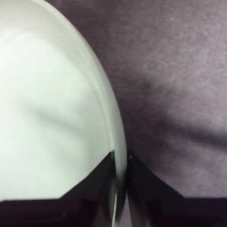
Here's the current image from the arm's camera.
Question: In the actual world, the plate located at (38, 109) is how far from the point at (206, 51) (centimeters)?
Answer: Roughly 13.3cm in a straight line.

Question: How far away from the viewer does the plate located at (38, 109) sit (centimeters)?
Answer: It's 18.0cm away.

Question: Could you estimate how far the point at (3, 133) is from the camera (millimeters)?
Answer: Depth: 206mm.

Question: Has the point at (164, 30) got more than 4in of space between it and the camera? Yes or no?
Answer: yes

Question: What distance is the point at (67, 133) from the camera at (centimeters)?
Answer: 16.9cm, roughly.

